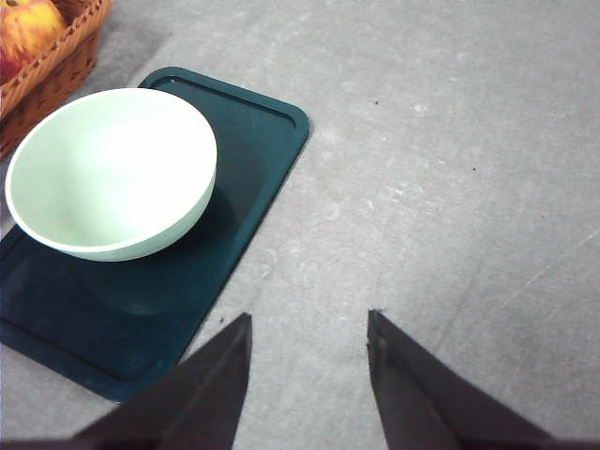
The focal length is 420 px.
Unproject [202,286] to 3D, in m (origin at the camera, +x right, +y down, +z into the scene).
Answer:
(-0.074, 0.044, 0.300)

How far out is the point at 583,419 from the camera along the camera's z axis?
0.869ft

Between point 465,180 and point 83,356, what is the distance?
0.312 metres

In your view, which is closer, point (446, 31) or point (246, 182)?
point (246, 182)

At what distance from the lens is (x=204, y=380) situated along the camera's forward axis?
0.280ft

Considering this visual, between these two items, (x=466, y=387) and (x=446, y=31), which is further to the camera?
(x=446, y=31)

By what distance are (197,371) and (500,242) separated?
29.2cm

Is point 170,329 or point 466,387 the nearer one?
point 466,387

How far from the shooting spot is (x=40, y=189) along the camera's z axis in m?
0.292

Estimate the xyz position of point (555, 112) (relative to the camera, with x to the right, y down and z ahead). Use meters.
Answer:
(0.227, -0.102, 0.392)

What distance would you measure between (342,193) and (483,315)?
138 millimetres

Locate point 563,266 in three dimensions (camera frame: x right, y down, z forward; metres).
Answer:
(0.189, 0.032, 0.316)

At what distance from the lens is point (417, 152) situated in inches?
14.47

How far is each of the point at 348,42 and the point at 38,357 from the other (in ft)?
1.254

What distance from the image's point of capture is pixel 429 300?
30.2 cm

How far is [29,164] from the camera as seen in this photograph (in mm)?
285

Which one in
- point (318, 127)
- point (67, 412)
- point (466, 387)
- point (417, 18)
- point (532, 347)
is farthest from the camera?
point (417, 18)

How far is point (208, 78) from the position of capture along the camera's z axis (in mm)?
397

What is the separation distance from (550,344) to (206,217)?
26.1 cm

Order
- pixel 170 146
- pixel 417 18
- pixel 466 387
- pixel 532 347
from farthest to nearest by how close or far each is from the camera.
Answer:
1. pixel 417 18
2. pixel 170 146
3. pixel 532 347
4. pixel 466 387

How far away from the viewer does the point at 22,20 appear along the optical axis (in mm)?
329

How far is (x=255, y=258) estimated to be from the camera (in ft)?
1.037

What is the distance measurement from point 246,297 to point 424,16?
1.180 feet
